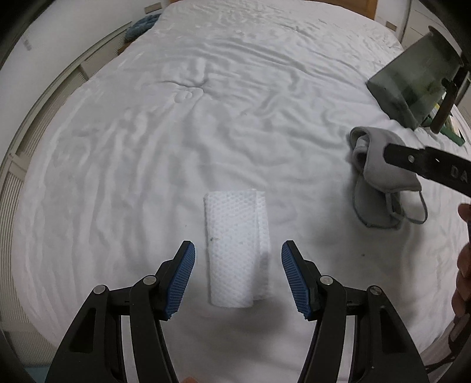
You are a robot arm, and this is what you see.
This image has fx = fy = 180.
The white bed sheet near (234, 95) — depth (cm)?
~22 centimetres
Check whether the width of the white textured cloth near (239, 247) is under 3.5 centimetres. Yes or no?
no
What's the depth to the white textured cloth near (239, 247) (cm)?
~14 centimetres
